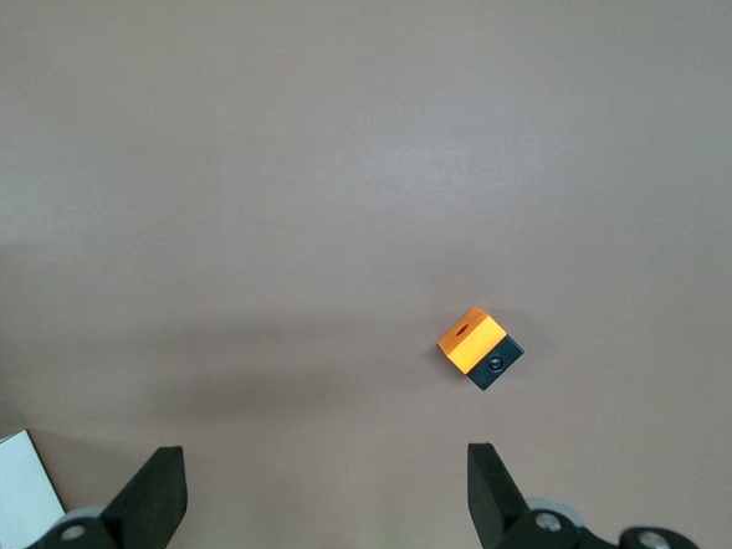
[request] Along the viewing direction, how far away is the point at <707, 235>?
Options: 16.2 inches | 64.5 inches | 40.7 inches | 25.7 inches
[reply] 25.7 inches
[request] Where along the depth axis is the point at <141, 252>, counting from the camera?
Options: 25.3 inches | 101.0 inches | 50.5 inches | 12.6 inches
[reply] 25.3 inches
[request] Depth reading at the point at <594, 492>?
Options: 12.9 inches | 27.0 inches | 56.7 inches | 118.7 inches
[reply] 27.0 inches
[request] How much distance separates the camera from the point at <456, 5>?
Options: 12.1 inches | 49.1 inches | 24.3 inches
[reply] 24.3 inches
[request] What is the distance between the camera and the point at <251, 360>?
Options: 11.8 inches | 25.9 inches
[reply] 25.9 inches
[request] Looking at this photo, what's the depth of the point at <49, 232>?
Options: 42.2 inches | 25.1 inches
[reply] 25.1 inches
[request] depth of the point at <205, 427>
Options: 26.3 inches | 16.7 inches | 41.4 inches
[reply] 26.3 inches
